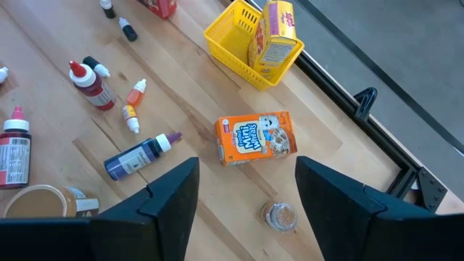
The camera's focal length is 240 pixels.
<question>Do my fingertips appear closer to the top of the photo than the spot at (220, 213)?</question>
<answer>yes</answer>
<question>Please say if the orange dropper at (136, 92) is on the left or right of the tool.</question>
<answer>left</answer>
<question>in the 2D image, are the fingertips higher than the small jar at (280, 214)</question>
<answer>yes</answer>
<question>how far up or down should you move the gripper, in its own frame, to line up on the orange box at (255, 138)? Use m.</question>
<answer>0.091 m down</answer>
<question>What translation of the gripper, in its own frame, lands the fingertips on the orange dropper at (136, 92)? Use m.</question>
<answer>0.168 m to the left, 0.026 m down, 0.291 m forward</answer>
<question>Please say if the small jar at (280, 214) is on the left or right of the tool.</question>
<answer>right</answer>
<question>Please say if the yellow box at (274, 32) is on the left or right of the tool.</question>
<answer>right</answer>
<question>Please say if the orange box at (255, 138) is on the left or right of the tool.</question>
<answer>right</answer>
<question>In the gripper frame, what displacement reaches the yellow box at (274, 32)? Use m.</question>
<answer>0.051 m to the right, 0.065 m up, 0.268 m forward</answer>
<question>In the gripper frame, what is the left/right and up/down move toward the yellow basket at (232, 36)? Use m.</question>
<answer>0.009 m to the left, 0.062 m up</answer>
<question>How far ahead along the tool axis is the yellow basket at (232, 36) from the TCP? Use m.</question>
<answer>approx. 0.405 m</answer>
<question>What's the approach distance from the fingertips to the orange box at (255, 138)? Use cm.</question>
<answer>approx. 25.1 cm</answer>
